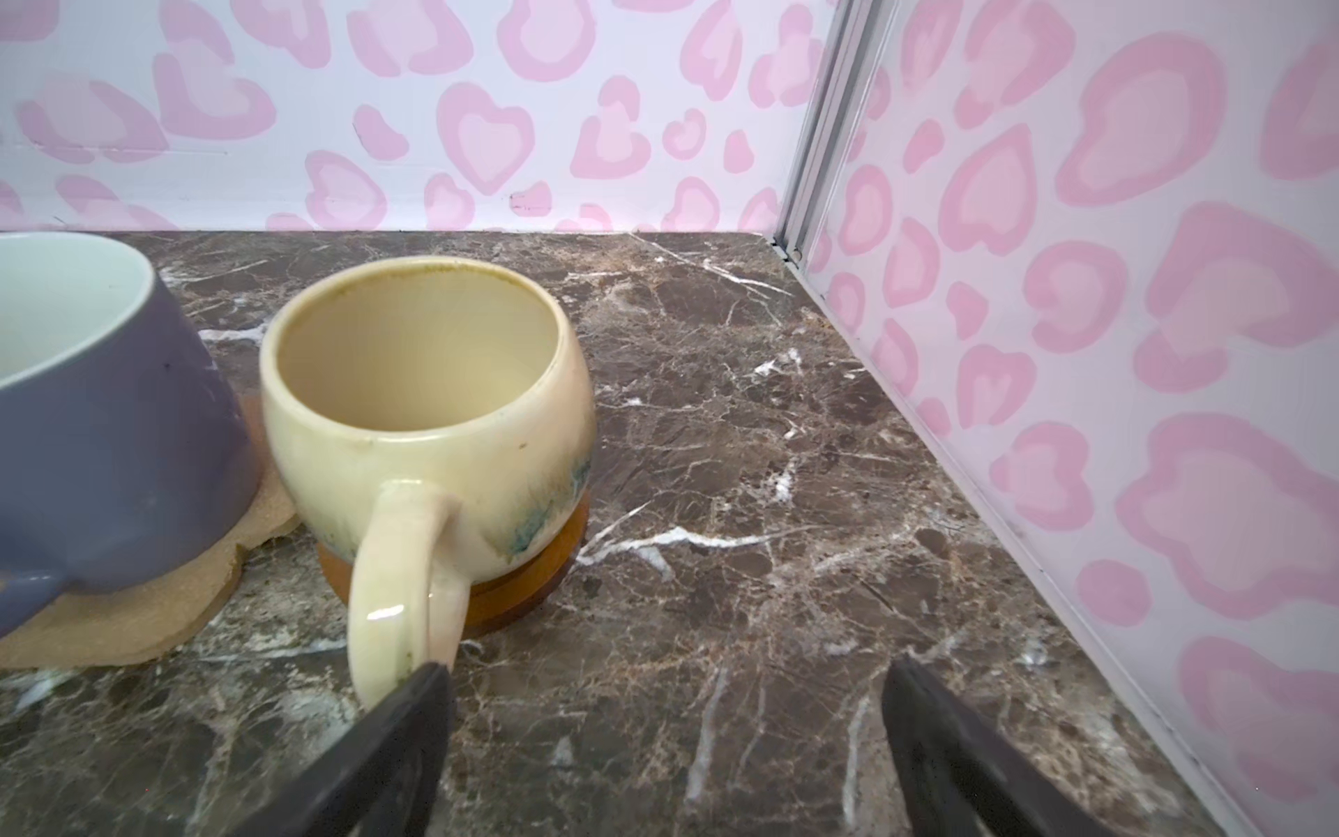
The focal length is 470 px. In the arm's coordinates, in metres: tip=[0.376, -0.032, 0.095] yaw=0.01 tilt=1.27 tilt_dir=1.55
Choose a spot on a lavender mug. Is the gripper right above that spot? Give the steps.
Lavender mug: at (127, 457)
Going straight down, the gripper lands at: (632, 785)
Offset right in the image ≈ -0.164 m
Offset up in the image ≈ 0.066 m
Image right, in the arm's axes = (cos(yaw), sin(yaw)) = (cos(0.01), sin(0.01)) = (1.000, 0.010)
Image up, in the arm's axes = (-sin(yaw), cos(yaw)) = (-0.010, 1.000)
Move = offset right × image right + offset up × image up = -0.164 × (1.000, 0.010) + 0.066 × (-0.010, 1.000) = (-0.165, 0.064) m
New position = tip + move = (0.376, -0.032) + (-0.165, 0.064) = (0.211, 0.032) m
Distance to move = √((-0.165)² + 0.064²) = 0.177 m
Lined up (within 0.02 m)? 0.177 ≥ 0.02, so no
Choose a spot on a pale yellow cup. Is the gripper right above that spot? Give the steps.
Pale yellow cup: at (425, 381)
Going straight down, the gripper lands at: (632, 785)
Offset right in the image ≈ -0.093 m
Offset up in the image ≈ 0.115 m
Image right, in the arm's axes = (cos(yaw), sin(yaw)) = (cos(0.01), sin(0.01)) = (1.000, 0.010)
Image up, in the arm's axes = (-sin(yaw), cos(yaw)) = (-0.010, 1.000)
Move = offset right × image right + offset up × image up = -0.093 × (1.000, 0.010) + 0.115 × (-0.010, 1.000) = (-0.094, 0.114) m
New position = tip + move = (0.376, -0.032) + (-0.094, 0.114) = (0.282, 0.082) m
Distance to move = √((-0.094)² + 0.114²) = 0.148 m
Lined up (within 0.02 m)? 0.148 ≥ 0.02, so no
